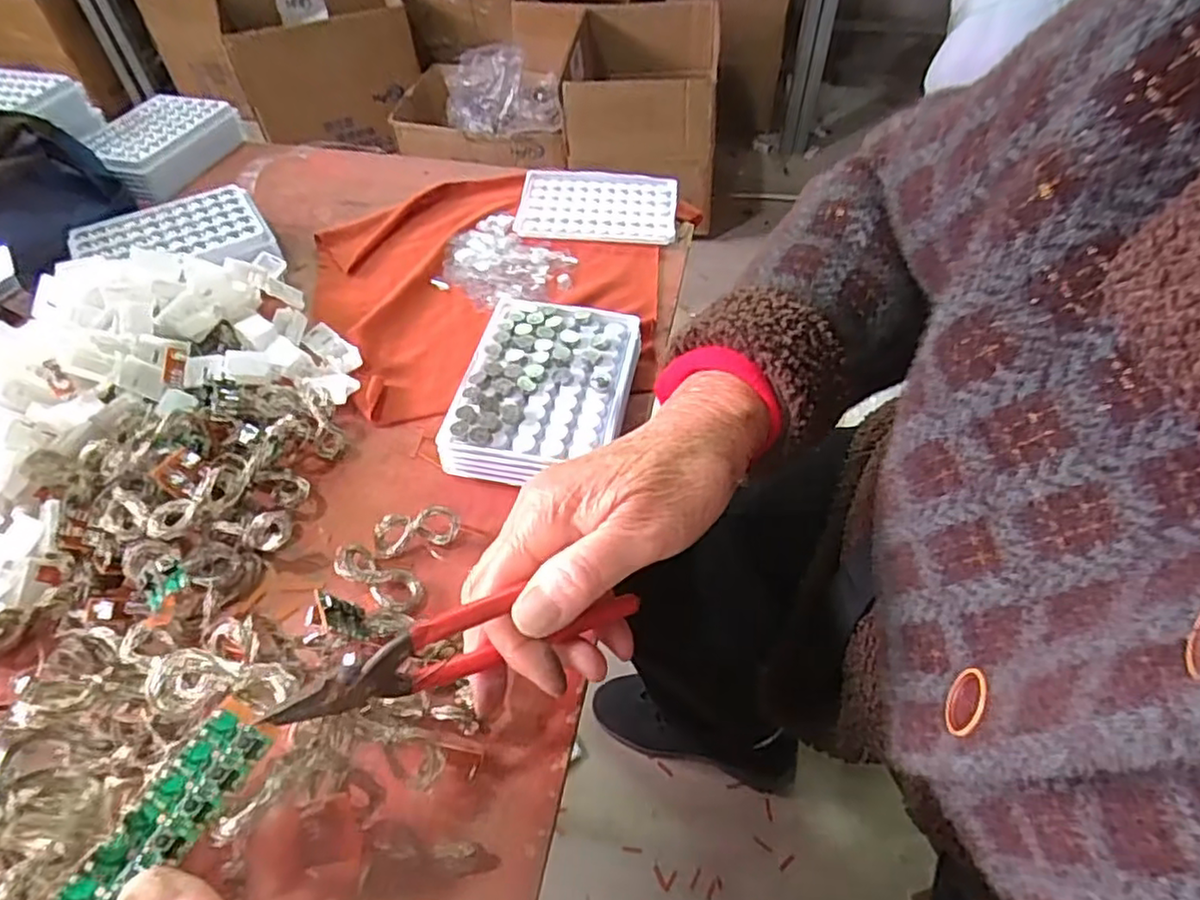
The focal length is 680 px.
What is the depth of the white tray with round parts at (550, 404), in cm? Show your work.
Opposite edges: (455, 394), (630, 394)
Actual size ≈ 10.5 cm
Size in pixels = 630 - 455 = 175 px
Depth = focal length × actual size / size in pixels = 680 × 10.5 / 175 = 40.8 cm
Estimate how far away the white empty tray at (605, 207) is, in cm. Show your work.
Opposite edges: (520, 201), (677, 210)
Actual size ≈ 12.9 cm
Size in pixels = √((677 - 520)² + (210 - 201)²) = 157 px
Depth = focal length × actual size / size in pixels = 680 × 12.9 / 157 = 55.9 cm
